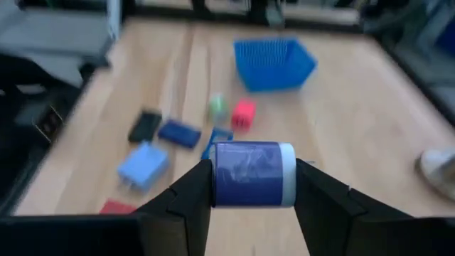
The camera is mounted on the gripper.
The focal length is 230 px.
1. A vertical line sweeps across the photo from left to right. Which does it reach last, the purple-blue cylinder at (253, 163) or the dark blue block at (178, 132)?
the purple-blue cylinder
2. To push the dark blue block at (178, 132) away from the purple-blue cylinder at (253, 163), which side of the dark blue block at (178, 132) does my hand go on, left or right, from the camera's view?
right
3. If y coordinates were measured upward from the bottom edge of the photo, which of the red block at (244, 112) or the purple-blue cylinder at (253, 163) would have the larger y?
the red block
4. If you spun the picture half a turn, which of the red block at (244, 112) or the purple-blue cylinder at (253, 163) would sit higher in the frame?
the purple-blue cylinder
